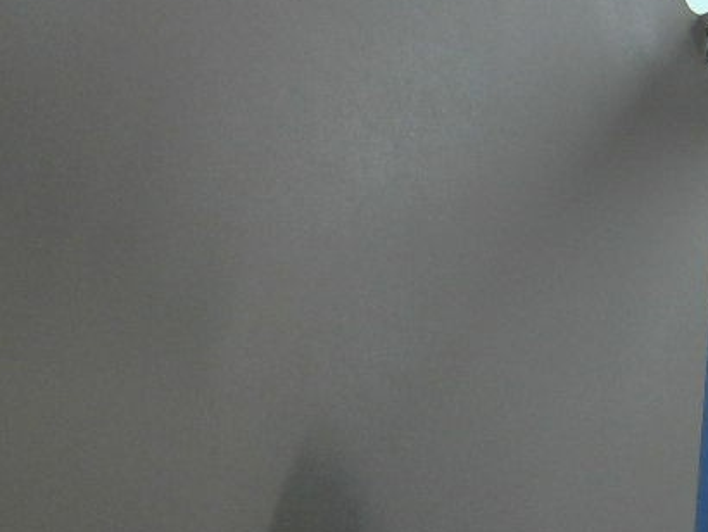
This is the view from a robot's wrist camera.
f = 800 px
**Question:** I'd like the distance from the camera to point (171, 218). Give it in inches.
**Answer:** 10.0 in

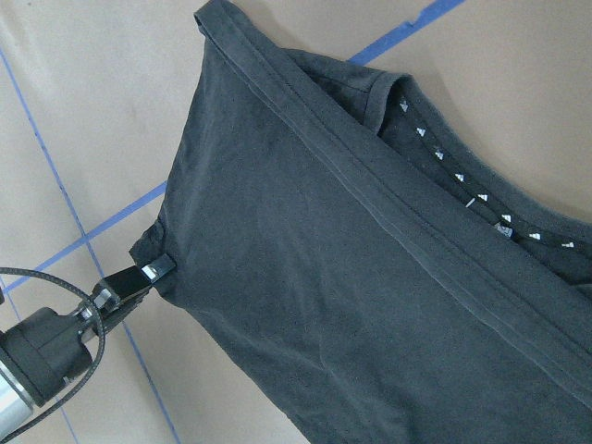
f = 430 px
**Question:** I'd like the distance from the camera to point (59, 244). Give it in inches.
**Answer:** 25.8 in

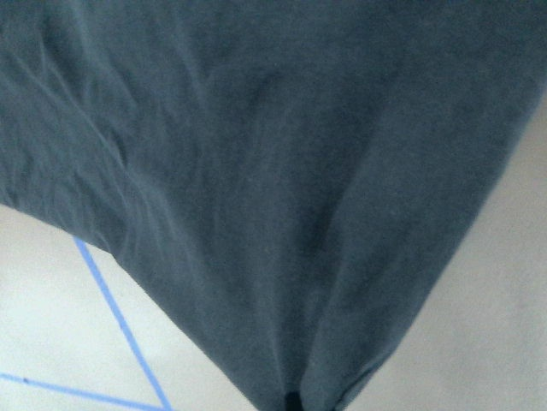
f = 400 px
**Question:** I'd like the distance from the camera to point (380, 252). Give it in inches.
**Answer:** 7.0 in

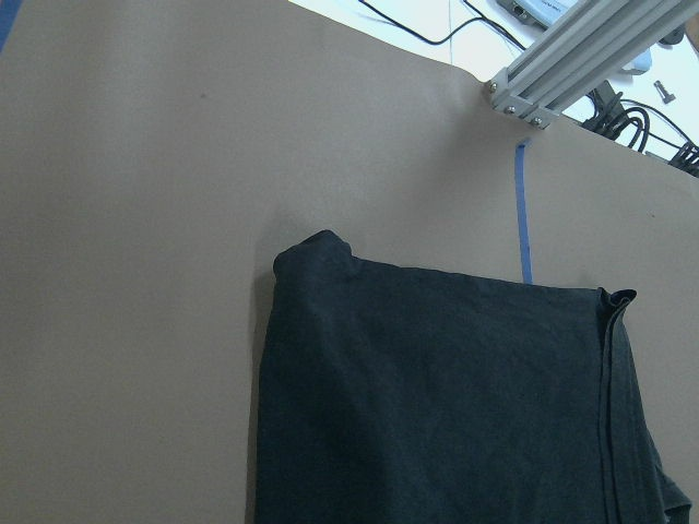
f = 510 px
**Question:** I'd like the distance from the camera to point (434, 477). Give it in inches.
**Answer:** 12.4 in

